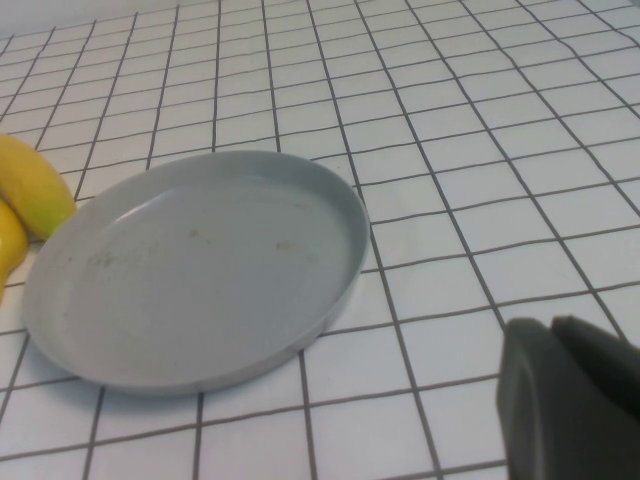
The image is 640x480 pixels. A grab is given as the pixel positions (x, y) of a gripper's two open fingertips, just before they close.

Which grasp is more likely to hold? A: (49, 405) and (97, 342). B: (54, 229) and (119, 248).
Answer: A

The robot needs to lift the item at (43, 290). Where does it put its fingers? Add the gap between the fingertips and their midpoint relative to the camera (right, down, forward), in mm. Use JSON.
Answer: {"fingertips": [[303, 281], [395, 305]], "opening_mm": 53, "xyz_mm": [16, 21, 314]}

